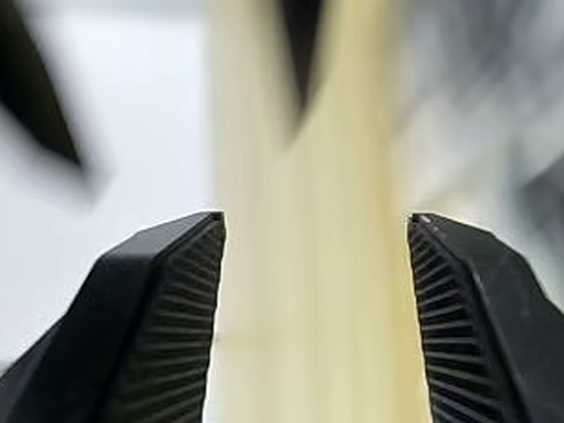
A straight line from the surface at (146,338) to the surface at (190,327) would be 1.6 centimeters long.
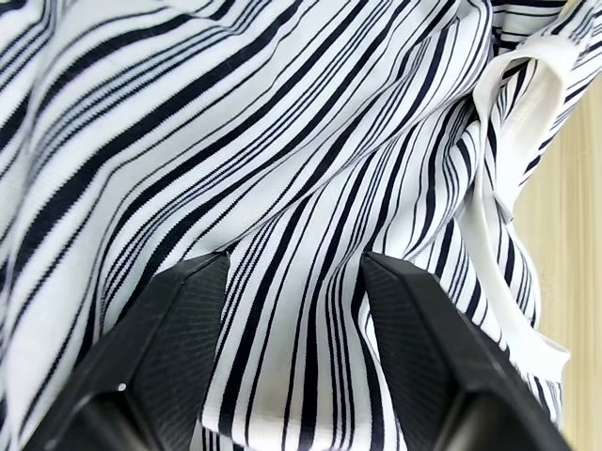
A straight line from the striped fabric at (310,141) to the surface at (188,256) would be 6.6 centimeters long.
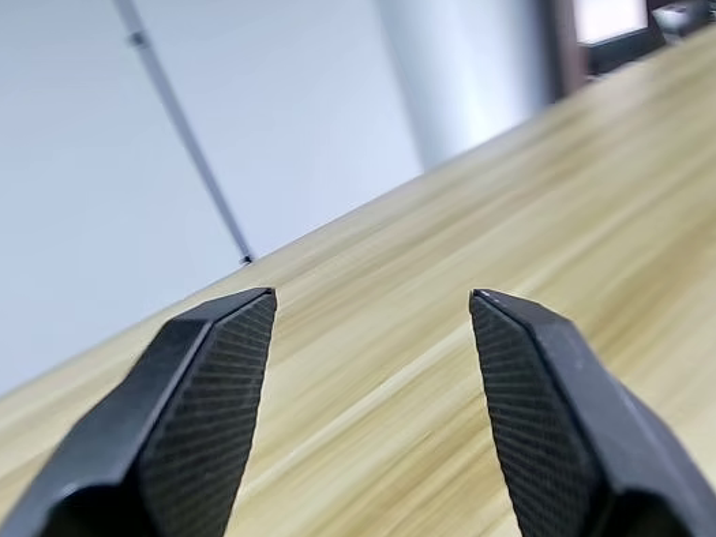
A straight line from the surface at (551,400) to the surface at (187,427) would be 5.3 centimeters long.
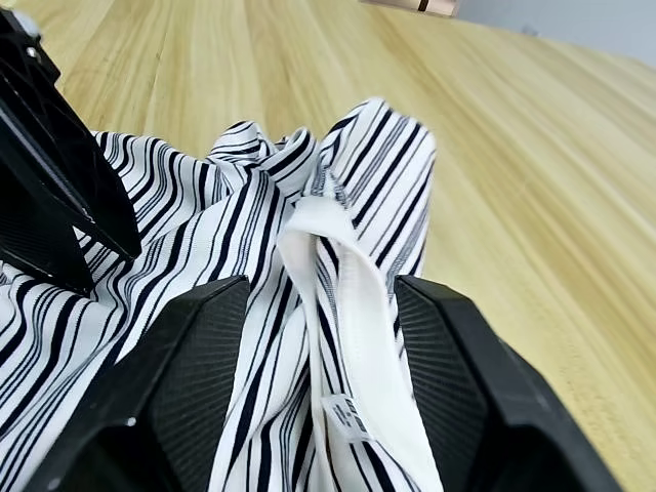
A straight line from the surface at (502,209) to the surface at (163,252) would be 23.5 centimeters long.
